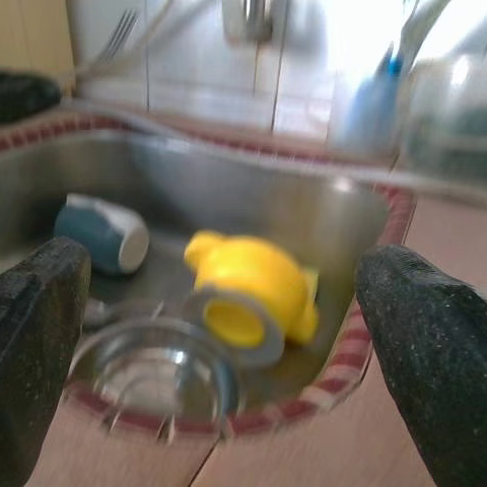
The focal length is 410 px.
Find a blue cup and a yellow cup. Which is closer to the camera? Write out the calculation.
Blue cup: at (114, 233), depth ≈ 46.4 cm
Yellow cup: at (249, 266), depth ≈ 35.3 cm
Compare the depths: 35.3 < 46.4
Closer to the camera: yellow cup
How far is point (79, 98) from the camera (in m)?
0.612
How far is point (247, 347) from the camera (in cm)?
36.8
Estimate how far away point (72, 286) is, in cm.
8.6
